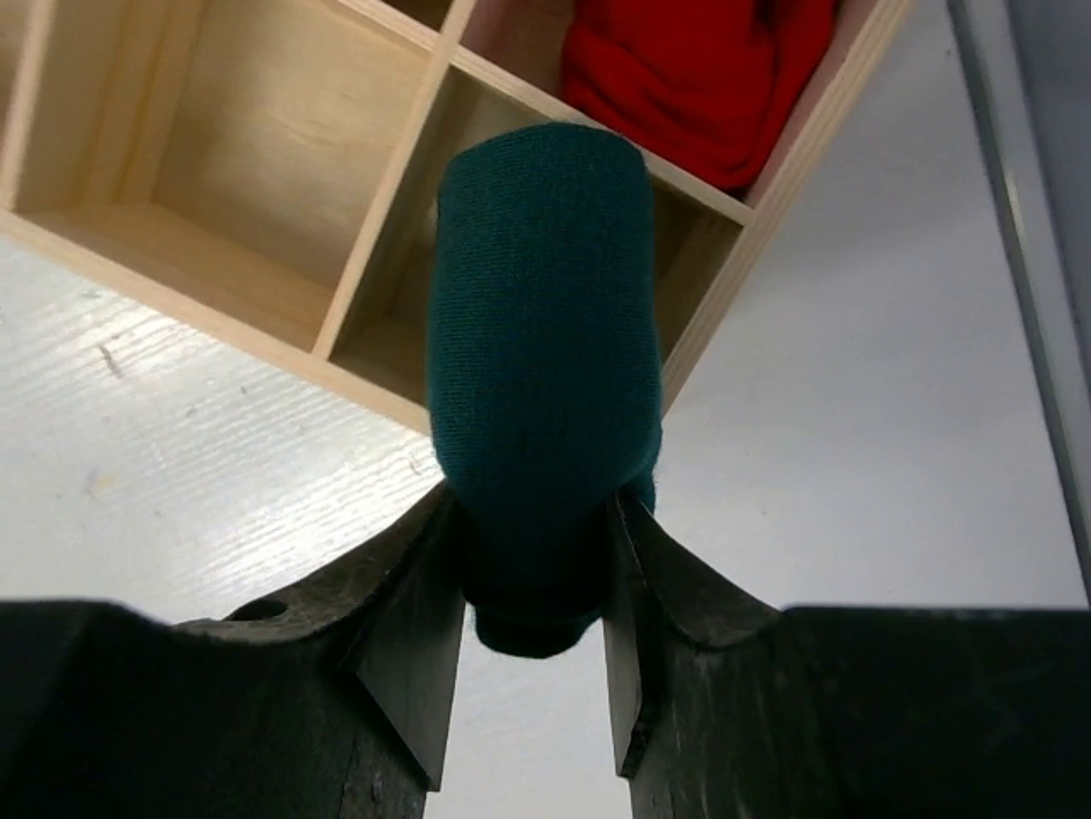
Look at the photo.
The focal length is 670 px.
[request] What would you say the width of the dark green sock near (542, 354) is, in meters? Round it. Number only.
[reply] 0.04
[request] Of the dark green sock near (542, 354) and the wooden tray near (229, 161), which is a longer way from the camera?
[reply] wooden tray
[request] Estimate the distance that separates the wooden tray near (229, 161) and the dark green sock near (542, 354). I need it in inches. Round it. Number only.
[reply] 5
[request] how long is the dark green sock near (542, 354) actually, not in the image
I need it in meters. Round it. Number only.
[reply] 0.10
